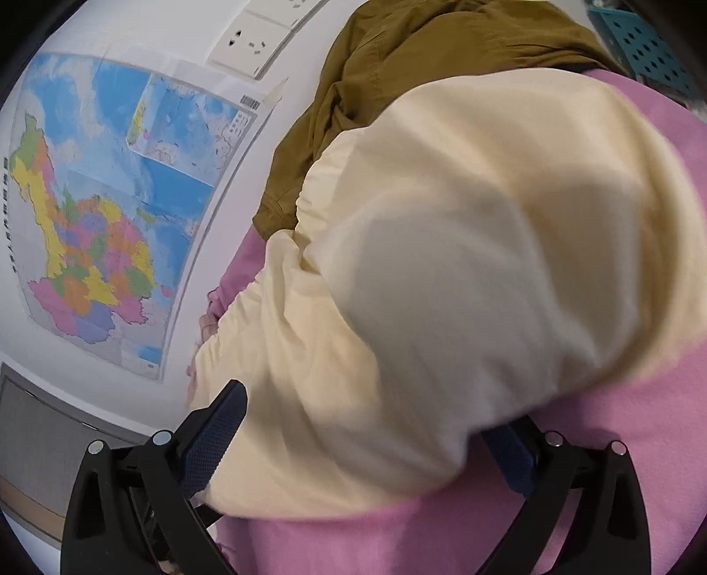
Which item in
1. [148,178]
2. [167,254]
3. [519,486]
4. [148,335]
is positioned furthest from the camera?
[148,335]

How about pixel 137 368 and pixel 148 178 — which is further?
pixel 137 368

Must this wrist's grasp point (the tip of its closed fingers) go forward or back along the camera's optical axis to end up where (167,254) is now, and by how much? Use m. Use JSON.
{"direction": "forward", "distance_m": 0.282}

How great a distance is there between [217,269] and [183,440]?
46.4 centimetres

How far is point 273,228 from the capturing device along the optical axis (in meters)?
0.305

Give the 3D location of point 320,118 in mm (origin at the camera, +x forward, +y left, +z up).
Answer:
(232, 37, 191)

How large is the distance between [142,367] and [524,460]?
93.4cm

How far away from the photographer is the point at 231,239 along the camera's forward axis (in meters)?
0.434

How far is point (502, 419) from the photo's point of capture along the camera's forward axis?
7.9cm

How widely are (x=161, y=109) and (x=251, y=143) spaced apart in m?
0.163

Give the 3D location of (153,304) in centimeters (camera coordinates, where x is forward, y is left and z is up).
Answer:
(48.4, 45.5, -0.3)

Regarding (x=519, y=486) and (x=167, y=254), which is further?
(x=167, y=254)

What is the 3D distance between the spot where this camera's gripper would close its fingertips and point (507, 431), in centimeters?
7.5

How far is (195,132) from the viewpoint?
287 millimetres

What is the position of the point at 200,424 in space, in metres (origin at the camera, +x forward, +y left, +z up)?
(0.075, 0.053, -0.042)

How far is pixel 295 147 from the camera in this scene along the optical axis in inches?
10.43

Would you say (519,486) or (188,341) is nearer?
(519,486)

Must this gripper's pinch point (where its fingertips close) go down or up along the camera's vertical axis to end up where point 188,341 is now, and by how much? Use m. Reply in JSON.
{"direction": "down", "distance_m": 0.062}

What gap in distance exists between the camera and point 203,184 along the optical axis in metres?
0.348

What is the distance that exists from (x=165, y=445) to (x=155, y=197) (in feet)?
1.455

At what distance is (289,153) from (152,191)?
0.863 ft

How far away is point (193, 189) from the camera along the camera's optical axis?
0.348m

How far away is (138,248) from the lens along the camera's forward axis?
385mm

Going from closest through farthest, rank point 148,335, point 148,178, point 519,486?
point 519,486 → point 148,178 → point 148,335

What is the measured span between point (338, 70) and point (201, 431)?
325mm

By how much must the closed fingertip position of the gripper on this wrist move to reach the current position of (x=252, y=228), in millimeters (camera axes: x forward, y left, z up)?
(298, 179, 163)

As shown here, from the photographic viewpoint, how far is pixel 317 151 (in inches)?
9.66
